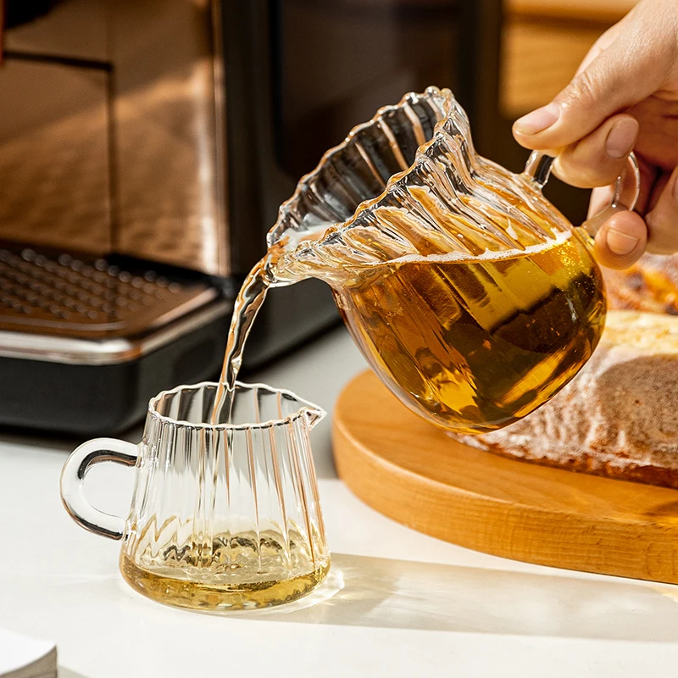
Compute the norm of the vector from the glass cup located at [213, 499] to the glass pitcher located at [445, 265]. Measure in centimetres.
11.6 cm
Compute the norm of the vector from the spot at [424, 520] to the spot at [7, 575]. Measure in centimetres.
16.1 cm
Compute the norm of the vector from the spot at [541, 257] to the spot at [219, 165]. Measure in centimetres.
22.1 cm
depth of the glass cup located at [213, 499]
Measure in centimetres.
60.8 cm
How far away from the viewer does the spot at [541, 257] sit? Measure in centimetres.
59.9 cm
